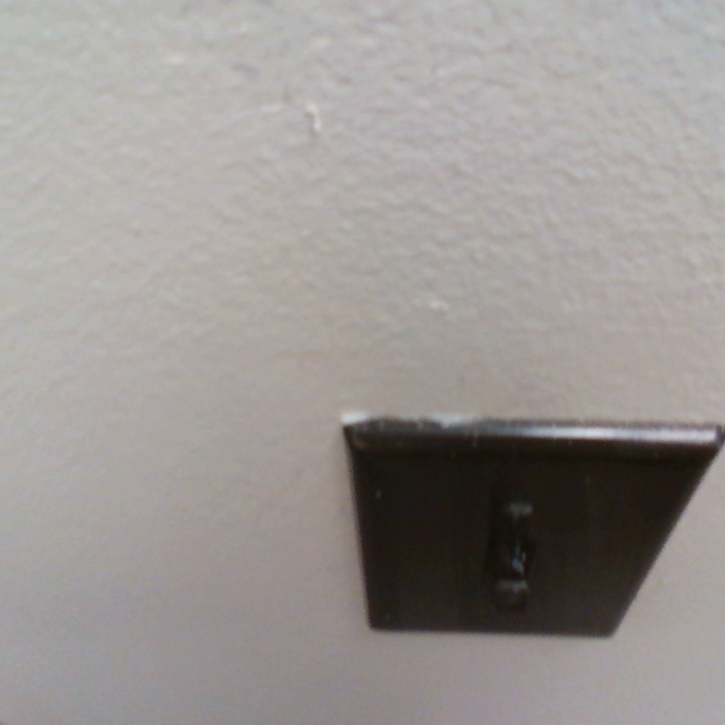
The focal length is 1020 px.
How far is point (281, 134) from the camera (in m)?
0.14
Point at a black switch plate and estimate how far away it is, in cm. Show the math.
Location: (431, 541)
Opposite edges: (358, 523), (671, 530)
Apparent span = sqrt((671 - 358)^2 + (530 - 523)^2) = 313 px
True span ≈ 6.6 cm
Depth = focal length * true span / apparent span = 1020 * 6.6 / 313 = 21.5 cm
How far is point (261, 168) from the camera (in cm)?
14.5
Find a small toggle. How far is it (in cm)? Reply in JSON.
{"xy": [514, 560], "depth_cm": 22.3}
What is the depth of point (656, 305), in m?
0.17
